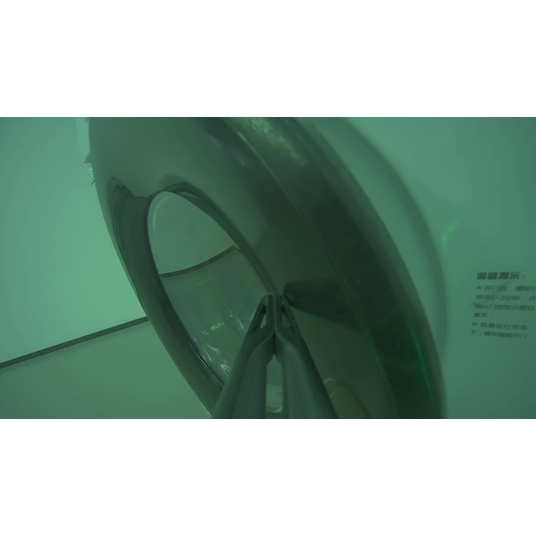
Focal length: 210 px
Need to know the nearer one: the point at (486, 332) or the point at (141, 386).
point at (486, 332)
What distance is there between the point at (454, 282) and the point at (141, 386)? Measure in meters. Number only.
1.144
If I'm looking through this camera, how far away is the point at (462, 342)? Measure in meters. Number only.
0.153
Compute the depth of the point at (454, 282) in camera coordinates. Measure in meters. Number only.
0.141
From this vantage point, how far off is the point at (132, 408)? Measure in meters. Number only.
0.838
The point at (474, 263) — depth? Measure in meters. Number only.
0.126
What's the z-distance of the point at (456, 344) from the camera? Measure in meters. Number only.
0.157
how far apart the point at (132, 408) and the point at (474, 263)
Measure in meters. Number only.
1.124
